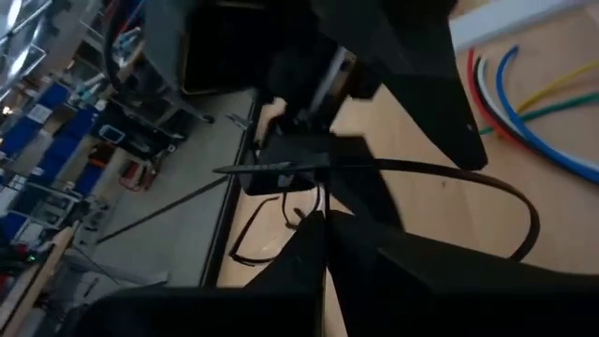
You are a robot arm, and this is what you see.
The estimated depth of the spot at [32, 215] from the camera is 11.6 ft.
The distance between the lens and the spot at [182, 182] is 10.1 ft.
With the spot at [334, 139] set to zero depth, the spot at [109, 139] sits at 10.8 ft.
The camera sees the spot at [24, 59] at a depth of 12.2 ft.
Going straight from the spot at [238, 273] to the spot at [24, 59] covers 16.1 ft.
